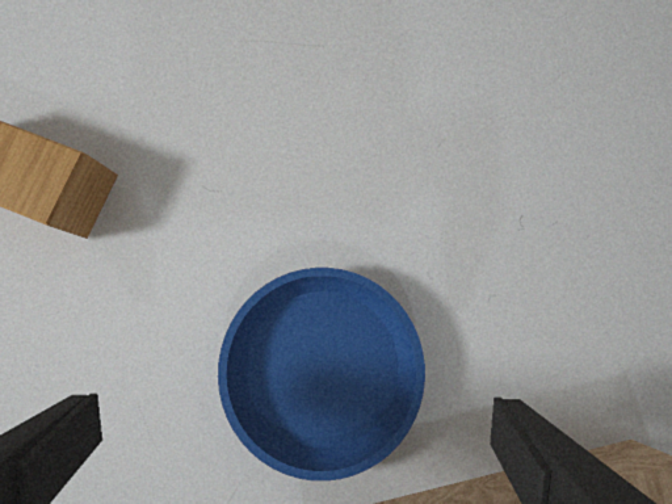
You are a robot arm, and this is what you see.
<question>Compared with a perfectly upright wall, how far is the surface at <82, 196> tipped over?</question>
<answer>About 0°</answer>
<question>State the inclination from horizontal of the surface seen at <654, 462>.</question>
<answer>About 88°</answer>
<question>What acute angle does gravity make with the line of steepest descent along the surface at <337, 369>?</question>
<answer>About 90°</answer>
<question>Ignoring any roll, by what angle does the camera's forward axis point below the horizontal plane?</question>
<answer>About 81°</answer>
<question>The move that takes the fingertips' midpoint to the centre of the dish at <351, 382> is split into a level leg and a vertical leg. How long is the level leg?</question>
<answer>About 1.0 cm</answer>
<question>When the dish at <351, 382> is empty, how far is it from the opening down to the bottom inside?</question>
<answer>About 0.9 cm</answer>
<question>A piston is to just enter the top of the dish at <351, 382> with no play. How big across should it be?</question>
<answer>About 6.1 cm</answer>
